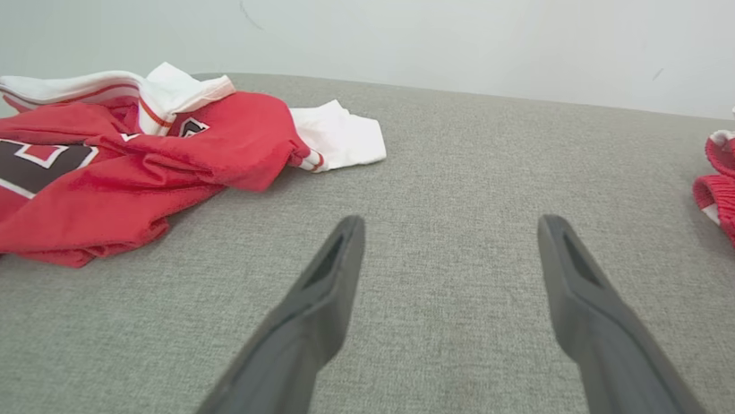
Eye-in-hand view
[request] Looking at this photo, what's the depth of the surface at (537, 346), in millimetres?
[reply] 179 mm.
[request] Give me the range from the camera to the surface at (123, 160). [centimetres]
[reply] 25.2 cm.
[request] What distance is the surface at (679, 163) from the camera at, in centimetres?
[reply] 28.4 cm.
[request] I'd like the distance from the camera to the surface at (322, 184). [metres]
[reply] 0.269 m.
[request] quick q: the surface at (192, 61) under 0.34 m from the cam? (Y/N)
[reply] N.
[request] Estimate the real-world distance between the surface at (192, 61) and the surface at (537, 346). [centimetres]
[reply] 59.5 cm.
